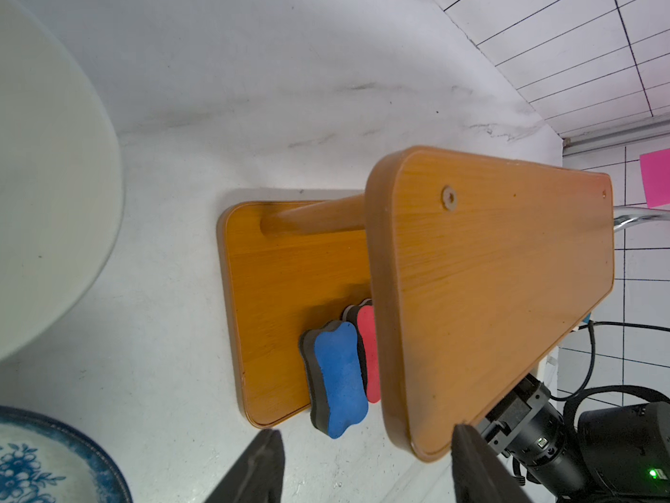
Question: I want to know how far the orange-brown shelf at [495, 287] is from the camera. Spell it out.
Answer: thirteen centimetres

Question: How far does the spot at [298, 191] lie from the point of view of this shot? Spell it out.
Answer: twenty-four centimetres

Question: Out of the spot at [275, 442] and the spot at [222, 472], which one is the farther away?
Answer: the spot at [222, 472]

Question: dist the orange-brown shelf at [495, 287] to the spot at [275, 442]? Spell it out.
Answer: ten centimetres

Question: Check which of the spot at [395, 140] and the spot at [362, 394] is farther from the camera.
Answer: the spot at [395, 140]

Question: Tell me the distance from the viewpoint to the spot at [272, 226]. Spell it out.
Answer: twenty-one centimetres

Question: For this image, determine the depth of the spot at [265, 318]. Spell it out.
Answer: twenty-one centimetres

